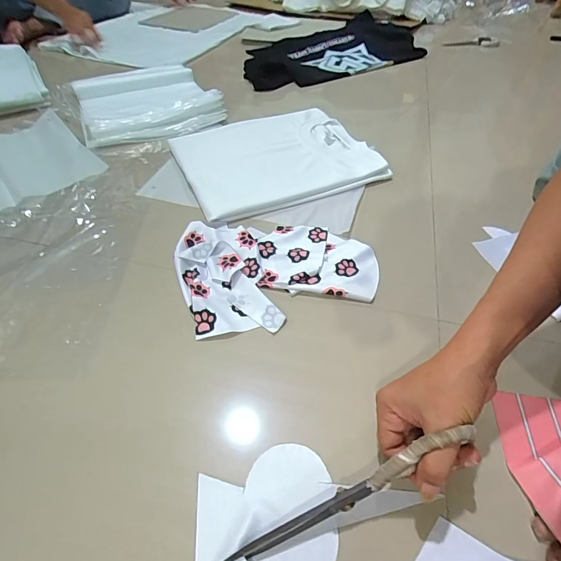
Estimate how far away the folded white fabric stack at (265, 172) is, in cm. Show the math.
Opposite edges: (195, 198), (378, 152)
Real span ≈ 38.5 cm
Span in pixels = sqrt((378 - 195)^2 + (198 - 152)^2) = 189 px
Focal length ≈ 370 px
Depth = focal length * real span / span in pixels = 370 * 38.5 / 189 = 75.4 cm
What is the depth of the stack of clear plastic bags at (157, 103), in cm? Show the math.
Opposite edges: (79, 117), (222, 93)
Real span ≈ 34.4 cm
Span in pixels = sqrt((222 - 79)^2 + (117 - 93)^2) = 145 px
Depth = focal length * real span / span in pixels = 370 * 34.4 / 145 = 87.8 cm
